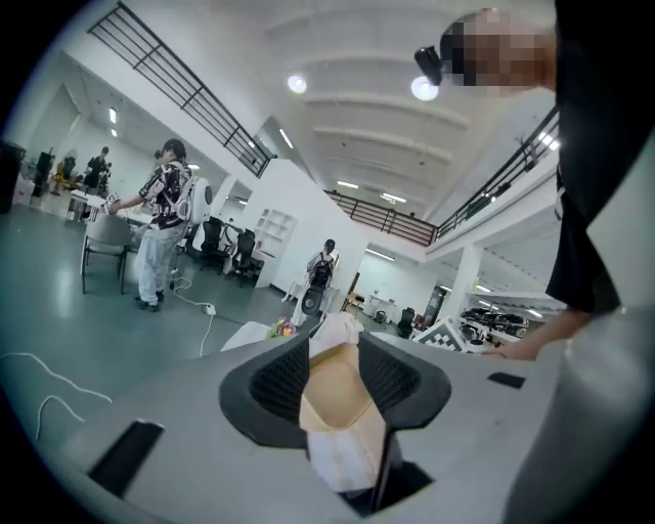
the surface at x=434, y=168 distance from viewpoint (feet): 14.2
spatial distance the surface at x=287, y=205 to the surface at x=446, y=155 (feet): 17.2
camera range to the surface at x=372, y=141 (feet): 14.9
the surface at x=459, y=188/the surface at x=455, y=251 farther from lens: surface at x=459, y=188
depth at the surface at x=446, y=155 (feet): 12.1
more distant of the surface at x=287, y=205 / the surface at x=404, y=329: surface at x=404, y=329
